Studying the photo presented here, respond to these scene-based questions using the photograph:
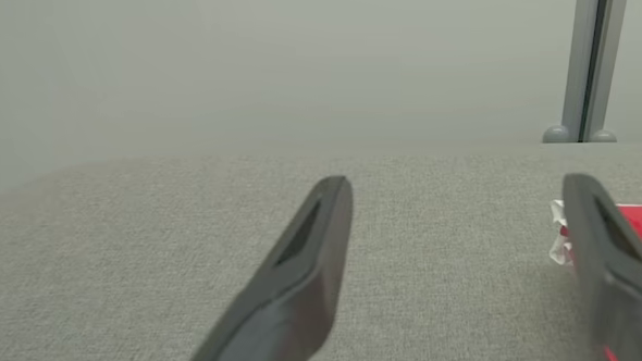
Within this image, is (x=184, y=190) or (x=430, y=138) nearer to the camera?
(x=184, y=190)

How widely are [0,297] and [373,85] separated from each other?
520mm

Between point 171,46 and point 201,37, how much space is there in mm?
45

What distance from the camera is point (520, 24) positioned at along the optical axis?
681 millimetres

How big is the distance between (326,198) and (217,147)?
77.8 cm

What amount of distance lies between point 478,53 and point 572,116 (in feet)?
0.583

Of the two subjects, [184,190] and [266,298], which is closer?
[266,298]

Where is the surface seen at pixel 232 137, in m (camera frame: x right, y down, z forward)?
(-0.124, -0.065, 0.852)

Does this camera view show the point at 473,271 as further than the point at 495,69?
No

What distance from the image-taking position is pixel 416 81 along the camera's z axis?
0.752 meters

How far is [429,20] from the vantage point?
0.705 m

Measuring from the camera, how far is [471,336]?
26.0 centimetres

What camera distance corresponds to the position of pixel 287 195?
0.416m

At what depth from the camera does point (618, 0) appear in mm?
627

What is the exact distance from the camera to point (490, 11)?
0.682 meters

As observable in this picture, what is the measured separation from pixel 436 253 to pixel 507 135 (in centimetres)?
50.8

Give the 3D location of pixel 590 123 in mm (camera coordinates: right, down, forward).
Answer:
(395, -84, 728)

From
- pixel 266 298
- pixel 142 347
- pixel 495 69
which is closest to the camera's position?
pixel 266 298

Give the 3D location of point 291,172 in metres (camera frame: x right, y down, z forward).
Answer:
(-0.022, -0.007, 0.455)

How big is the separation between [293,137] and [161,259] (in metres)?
0.480

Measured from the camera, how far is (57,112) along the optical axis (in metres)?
0.880

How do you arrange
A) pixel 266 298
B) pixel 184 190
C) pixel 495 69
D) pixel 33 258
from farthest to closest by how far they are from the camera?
1. pixel 495 69
2. pixel 184 190
3. pixel 33 258
4. pixel 266 298

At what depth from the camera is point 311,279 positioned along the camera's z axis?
0.270 feet
